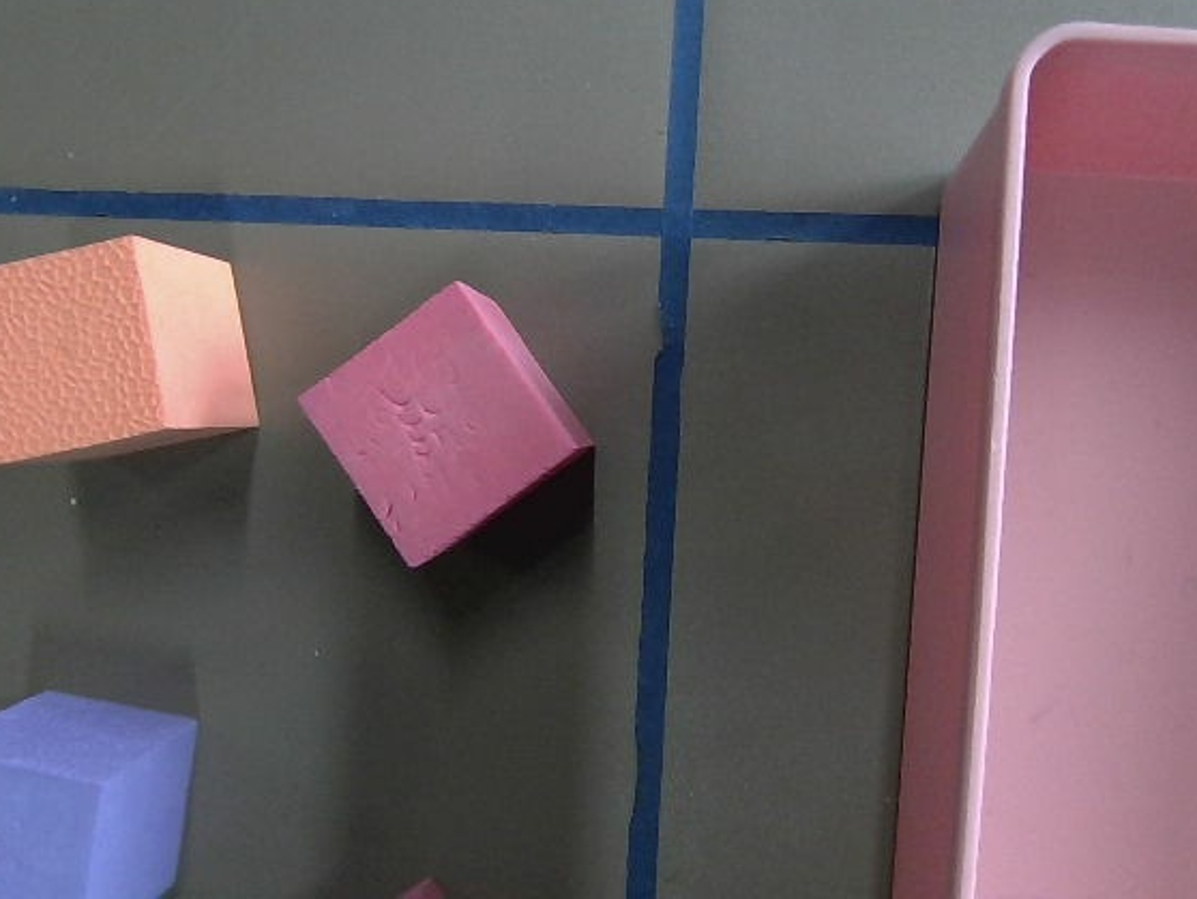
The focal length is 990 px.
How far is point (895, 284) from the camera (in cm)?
33.4
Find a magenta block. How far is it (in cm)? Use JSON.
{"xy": [445, 421], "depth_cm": 29.1}
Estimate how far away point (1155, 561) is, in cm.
32.1
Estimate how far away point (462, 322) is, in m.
0.291
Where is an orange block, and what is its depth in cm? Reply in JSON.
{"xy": [106, 346], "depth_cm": 29.9}
